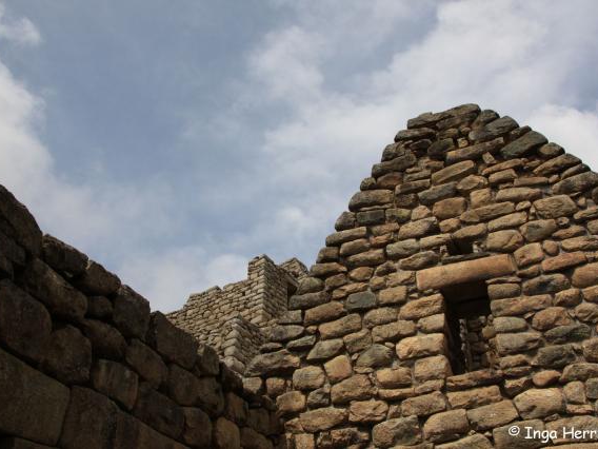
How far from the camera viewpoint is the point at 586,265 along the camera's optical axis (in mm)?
4664

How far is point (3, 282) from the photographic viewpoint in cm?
263

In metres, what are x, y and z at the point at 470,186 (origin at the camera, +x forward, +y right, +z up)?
(5.49, 1.49, 0.33)

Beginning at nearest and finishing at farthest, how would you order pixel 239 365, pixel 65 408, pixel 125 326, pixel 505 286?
pixel 65 408 → pixel 125 326 → pixel 505 286 → pixel 239 365

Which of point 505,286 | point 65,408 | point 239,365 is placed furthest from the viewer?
point 239,365

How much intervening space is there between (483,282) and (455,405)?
1042 mm

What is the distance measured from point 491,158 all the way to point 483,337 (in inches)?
91.3

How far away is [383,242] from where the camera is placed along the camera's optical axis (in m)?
5.48

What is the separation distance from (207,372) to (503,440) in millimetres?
2020

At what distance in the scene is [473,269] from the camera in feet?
16.4

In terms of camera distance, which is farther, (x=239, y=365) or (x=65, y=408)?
(x=239, y=365)

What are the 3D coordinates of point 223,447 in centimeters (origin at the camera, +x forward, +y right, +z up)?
(420, -50, -148)

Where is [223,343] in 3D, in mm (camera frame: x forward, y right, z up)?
(14085, -1671, -2631)

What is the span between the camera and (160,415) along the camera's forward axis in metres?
3.62

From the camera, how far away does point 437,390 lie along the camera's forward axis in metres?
4.56

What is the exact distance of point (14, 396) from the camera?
259 cm

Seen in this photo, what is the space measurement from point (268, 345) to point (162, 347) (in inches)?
66.2

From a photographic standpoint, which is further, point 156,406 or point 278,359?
point 278,359

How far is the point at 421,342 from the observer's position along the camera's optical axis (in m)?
4.81

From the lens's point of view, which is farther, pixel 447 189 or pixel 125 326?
pixel 447 189

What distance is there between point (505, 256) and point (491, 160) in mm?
1002

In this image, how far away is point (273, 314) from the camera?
1679cm

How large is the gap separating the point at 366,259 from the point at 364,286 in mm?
255
